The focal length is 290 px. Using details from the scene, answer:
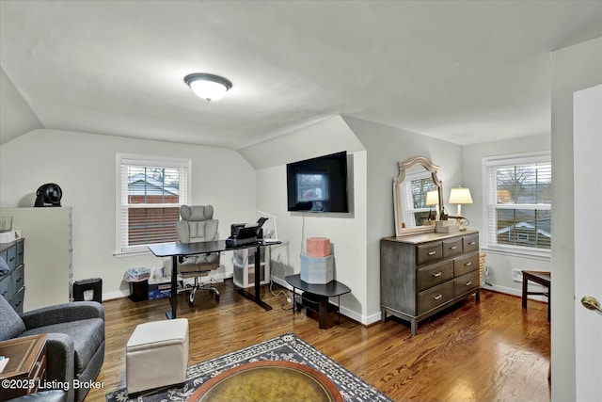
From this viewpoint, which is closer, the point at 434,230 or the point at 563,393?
the point at 563,393

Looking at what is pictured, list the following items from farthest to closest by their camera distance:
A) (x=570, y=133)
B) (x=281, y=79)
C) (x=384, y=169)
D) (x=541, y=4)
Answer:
(x=384, y=169), (x=281, y=79), (x=570, y=133), (x=541, y=4)

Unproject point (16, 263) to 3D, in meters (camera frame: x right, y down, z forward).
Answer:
(-2.82, 0.62, 2.83)

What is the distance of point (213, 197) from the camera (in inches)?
189

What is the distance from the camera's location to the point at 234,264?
15.1 ft

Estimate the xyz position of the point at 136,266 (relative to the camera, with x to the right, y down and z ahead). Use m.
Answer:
(-2.39, 0.96, 4.16)

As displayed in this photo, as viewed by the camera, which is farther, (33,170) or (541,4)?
(33,170)

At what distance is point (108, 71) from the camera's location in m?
1.97

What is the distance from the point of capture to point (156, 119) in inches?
124

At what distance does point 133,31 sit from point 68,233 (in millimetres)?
2799

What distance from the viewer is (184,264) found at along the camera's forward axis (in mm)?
3768

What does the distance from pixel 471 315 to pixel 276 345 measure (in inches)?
95.2

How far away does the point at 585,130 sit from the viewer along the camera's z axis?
52.3 inches

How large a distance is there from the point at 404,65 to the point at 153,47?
1573 millimetres

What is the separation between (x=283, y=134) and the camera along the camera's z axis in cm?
380

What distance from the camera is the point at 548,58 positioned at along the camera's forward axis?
1.80m

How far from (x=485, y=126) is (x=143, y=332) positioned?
4159 mm

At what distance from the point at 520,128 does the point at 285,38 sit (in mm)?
3468

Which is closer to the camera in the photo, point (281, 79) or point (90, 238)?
point (281, 79)

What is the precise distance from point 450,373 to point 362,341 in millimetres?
797

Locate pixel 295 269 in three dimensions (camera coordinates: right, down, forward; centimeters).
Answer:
(-8, 105, 438)

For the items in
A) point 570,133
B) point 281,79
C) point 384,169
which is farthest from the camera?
point 384,169

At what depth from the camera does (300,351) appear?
2.60 metres
